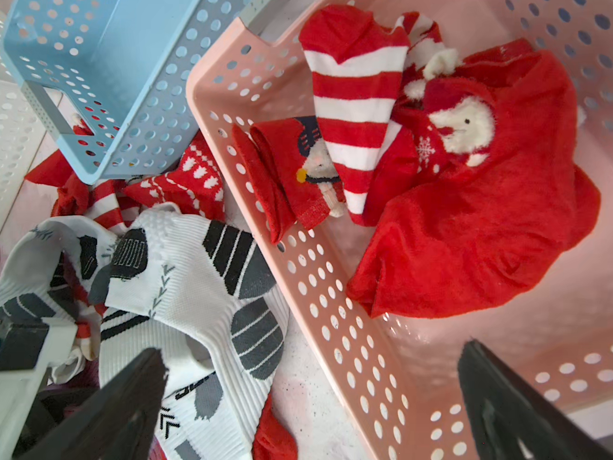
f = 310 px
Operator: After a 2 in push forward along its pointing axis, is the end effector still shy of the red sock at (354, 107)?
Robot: Yes.
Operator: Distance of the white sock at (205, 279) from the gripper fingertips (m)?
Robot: 0.179
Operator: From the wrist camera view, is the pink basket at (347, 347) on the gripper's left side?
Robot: No.
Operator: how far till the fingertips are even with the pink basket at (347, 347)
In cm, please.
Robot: 8.1
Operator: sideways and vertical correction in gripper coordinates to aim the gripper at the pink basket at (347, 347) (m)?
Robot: right: 0.026 / down: 0.097
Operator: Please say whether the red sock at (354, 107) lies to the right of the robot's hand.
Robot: Yes.
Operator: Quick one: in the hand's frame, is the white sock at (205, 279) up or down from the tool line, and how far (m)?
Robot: down: 0.088
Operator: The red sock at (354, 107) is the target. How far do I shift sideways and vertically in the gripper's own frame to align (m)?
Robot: right: 0.028 / up: 0.042
